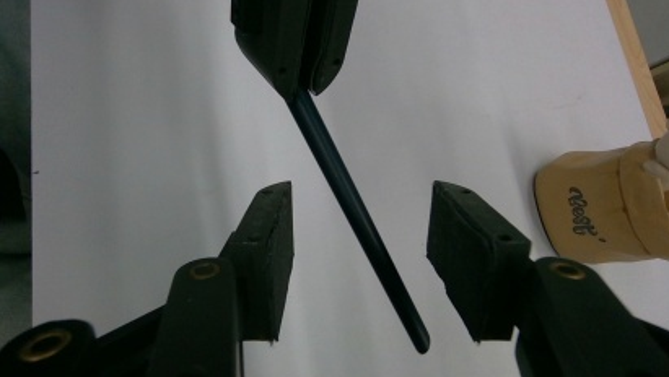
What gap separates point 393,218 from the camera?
0.218 metres

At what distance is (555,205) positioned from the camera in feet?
0.822

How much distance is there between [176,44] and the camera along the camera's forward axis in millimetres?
191

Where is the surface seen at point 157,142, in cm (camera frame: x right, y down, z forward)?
(-8.9, -2.3, 17.6)

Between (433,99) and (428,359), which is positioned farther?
(433,99)

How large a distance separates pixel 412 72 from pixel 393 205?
0.330ft

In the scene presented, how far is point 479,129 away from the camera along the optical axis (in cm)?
26.5

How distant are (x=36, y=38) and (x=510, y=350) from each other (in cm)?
31.7

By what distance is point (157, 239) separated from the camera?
16.6cm

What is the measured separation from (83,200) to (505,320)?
0.568 ft

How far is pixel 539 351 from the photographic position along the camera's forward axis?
0.204ft

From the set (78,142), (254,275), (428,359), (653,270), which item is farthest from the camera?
(653,270)

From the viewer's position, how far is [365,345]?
193 millimetres

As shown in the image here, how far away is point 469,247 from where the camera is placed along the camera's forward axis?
0.078 meters

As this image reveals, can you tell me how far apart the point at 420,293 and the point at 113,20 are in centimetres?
22.7

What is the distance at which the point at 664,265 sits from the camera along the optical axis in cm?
31.6

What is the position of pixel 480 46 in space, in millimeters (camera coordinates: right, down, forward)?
(119, -116, 288)

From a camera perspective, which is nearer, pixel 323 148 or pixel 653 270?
pixel 323 148

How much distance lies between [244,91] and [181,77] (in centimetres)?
3.4

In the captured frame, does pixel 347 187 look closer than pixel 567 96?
Yes

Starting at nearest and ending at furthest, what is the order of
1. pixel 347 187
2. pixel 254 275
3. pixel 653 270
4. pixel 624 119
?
1. pixel 254 275
2. pixel 347 187
3. pixel 653 270
4. pixel 624 119

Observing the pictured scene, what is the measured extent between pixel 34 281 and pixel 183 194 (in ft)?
0.223

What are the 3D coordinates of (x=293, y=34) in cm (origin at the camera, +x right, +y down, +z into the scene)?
(-1.0, -3.9, 8.9)
